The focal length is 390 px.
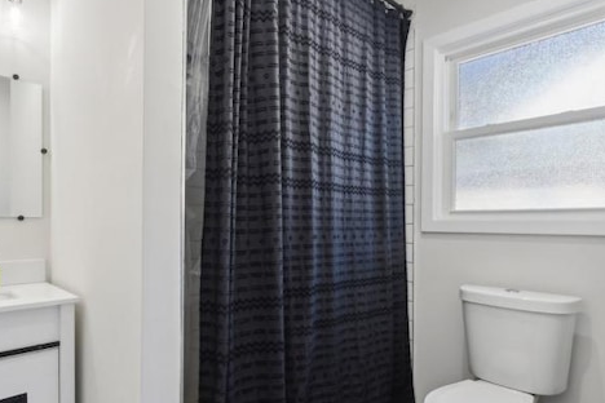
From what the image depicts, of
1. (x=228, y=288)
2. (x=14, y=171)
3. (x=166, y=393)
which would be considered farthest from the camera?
(x=14, y=171)

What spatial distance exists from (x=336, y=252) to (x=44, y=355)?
118 centimetres

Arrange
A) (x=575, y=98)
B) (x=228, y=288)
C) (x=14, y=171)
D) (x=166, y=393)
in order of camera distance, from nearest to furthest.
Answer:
(x=166, y=393), (x=228, y=288), (x=14, y=171), (x=575, y=98)

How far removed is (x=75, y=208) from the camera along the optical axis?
138cm

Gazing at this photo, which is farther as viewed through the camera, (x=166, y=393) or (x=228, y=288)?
(x=228, y=288)

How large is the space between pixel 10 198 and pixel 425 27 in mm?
2233

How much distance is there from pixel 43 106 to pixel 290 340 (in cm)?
146

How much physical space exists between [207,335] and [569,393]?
5.25 ft

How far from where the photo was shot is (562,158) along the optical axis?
6.28 feet

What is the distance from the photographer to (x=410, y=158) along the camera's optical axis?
2.30 meters

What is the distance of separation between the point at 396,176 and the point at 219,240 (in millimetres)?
1254

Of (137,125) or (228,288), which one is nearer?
(137,125)

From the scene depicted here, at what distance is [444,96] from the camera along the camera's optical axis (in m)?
2.26

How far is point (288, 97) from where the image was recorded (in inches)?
61.4

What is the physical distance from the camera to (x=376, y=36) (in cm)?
212

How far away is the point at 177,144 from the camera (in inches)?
42.1

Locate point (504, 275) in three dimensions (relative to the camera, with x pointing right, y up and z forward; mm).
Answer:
(941, -357, 1935)

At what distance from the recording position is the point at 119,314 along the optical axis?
1.07 meters

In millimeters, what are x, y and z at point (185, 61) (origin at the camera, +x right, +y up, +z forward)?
(-336, 395, 1100)

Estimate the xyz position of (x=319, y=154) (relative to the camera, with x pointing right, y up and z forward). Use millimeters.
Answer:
(67, 201, 1725)

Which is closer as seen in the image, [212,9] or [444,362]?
[212,9]

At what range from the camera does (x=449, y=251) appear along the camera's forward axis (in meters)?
2.14

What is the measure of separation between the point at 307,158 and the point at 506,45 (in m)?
1.23
